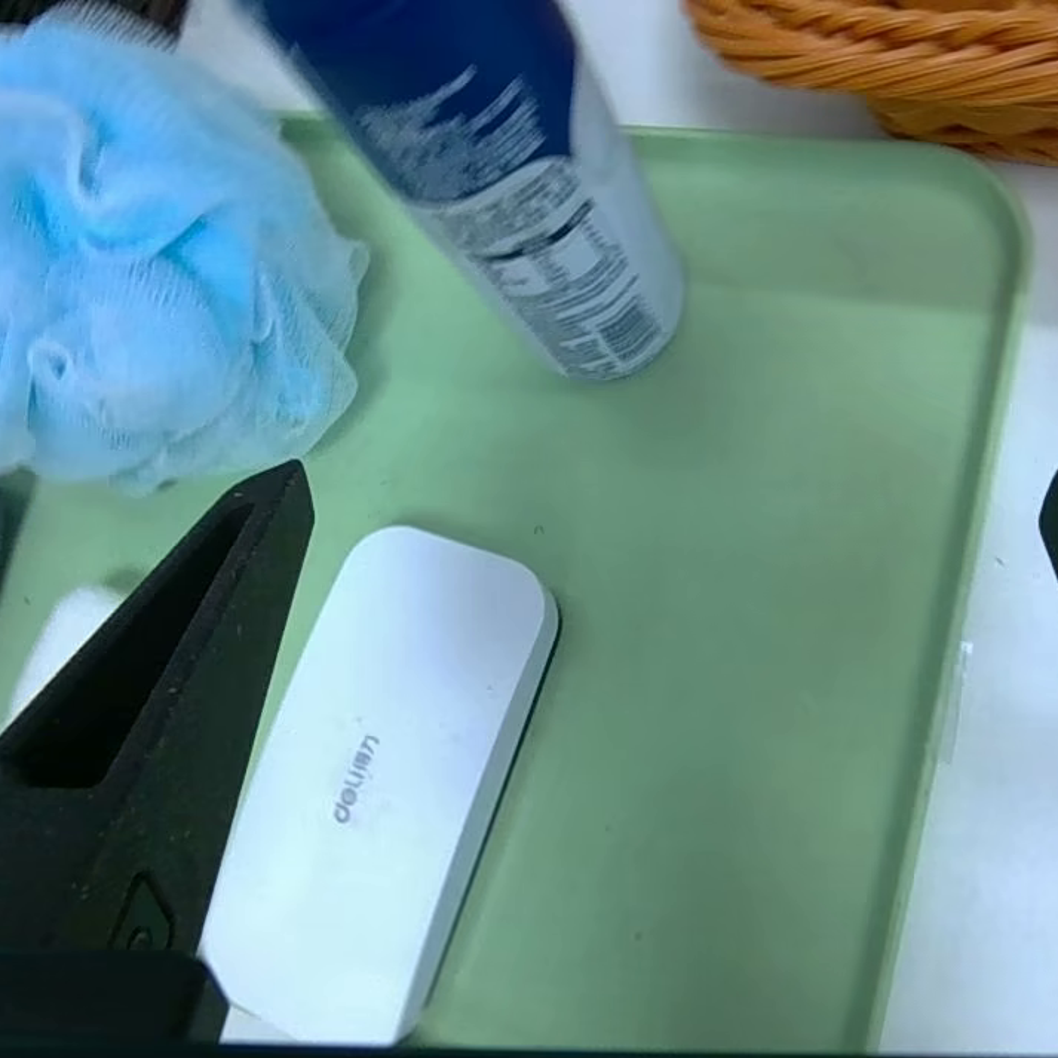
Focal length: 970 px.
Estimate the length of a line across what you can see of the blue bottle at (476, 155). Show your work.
Actual size: about 4.2 cm
Edges: (411, 209), (585, 65)
Size in the image = sqrt((585 - 411)^2 + (209 - 65)^2) = 226 px
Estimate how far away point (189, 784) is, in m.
0.09
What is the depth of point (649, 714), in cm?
25.7
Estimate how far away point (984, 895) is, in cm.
22.6
